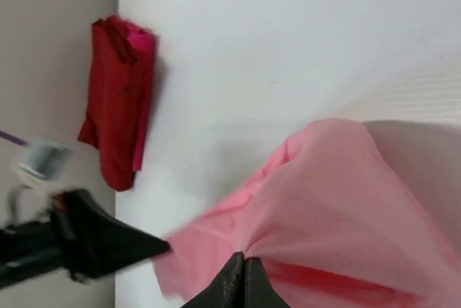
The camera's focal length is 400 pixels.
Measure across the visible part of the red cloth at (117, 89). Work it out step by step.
Actual size: about 28.4 cm
Edge pixels: (106, 181), (126, 22)
Size in the image = sqrt((126 - 106)^2 + (181 - 22)^2) = 160 px
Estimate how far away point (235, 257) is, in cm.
13.9
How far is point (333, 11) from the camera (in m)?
0.384
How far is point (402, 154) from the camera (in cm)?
33.6
